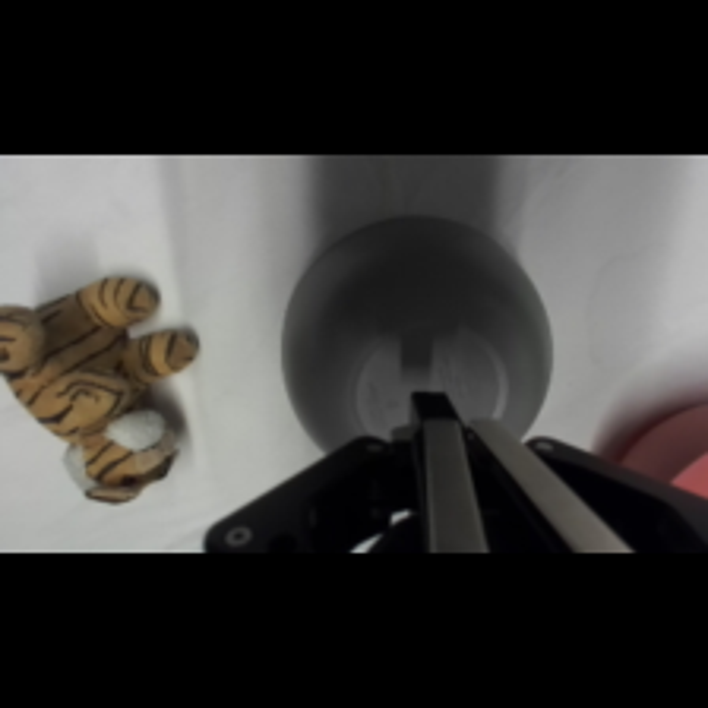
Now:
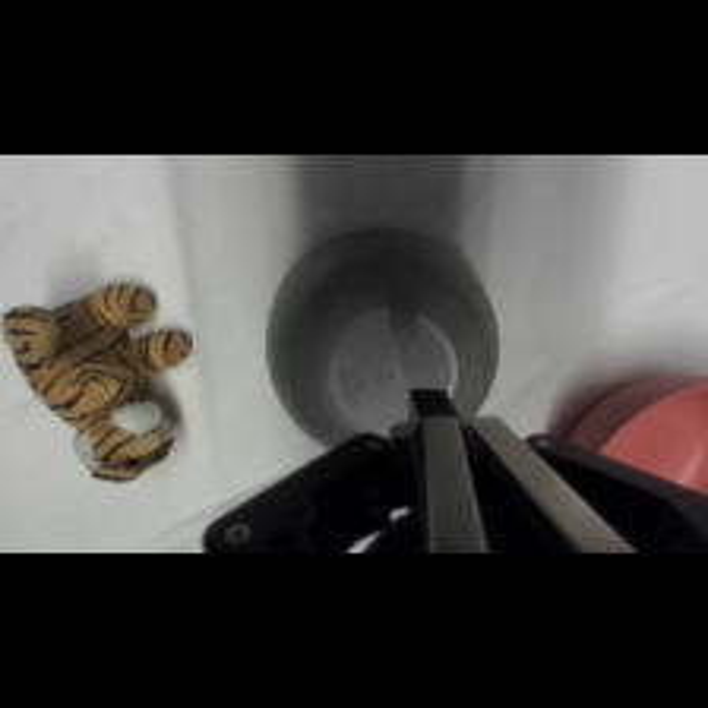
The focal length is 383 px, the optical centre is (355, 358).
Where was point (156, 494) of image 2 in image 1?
[159, 507]
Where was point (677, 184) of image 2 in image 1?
out of view
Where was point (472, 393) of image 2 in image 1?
[522, 413]
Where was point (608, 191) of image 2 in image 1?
[690, 177]
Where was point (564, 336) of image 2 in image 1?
[622, 347]
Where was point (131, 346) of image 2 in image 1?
[130, 347]
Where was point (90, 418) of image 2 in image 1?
[82, 432]
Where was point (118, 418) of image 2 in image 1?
[114, 432]
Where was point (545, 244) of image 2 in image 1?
[608, 240]
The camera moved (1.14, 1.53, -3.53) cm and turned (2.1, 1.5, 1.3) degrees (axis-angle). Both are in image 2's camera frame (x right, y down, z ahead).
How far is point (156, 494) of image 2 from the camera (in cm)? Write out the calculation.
Match in image 1: (159, 507)
Lens distortion: small
Without the rotation = (159, 507) rotated by (-2.1, -1.5, -1.3) degrees = (147, 530)
Shift in y = 530 - 494 = 36 px
Pixels from centre = 530 - 358 = 172 px
Depth = (focal length * move down - pixels from centre * move ahead) / shift = (383 * 1.53 - 172 * (-3.53)) / 36 = (585.99 - (-607.16)) / 36 = 1193.15 / 36 = 33.1 cm
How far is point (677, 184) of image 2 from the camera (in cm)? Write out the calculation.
Match in image 1: out of view, so can't triangulate
Depth ~ 27.4 cm
